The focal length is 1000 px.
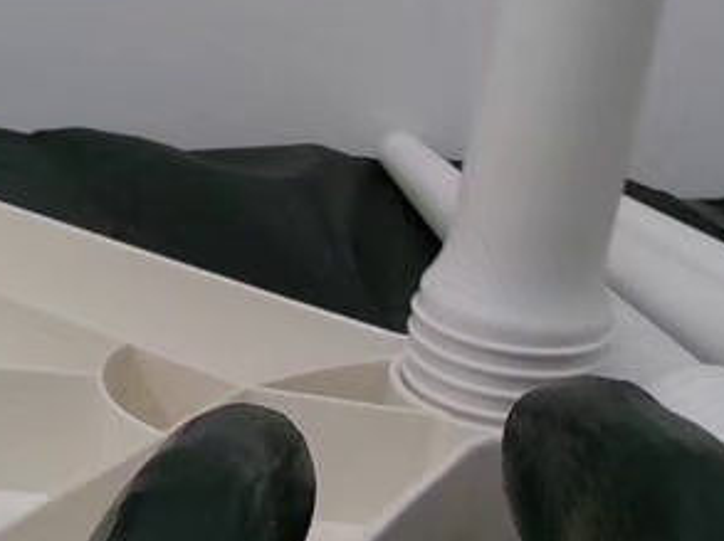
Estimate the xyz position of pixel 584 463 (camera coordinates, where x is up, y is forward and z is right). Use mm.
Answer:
(-16, 84, 19)

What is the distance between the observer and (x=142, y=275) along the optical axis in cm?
29.3

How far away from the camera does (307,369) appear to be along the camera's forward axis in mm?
260

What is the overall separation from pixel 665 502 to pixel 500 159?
0.165 m

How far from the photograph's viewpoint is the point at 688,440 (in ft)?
0.258

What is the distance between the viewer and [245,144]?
23.14 inches

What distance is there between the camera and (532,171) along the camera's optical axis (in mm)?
231

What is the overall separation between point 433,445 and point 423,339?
0.081ft

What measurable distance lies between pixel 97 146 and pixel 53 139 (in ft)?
0.084

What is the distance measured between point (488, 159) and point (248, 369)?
0.290 feet

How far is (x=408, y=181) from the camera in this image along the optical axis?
20.27 inches

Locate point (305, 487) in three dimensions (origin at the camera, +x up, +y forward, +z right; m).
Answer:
(-0.020, 0.093, -0.005)

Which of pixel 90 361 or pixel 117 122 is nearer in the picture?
pixel 90 361

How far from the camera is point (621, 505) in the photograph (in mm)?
74

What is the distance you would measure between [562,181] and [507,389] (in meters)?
0.049

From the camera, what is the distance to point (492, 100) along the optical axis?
0.230 m

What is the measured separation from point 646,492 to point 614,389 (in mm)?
24

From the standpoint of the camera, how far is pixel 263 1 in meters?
0.569

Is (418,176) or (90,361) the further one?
(418,176)

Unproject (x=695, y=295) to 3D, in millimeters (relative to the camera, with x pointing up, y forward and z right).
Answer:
(-9, 348, 115)
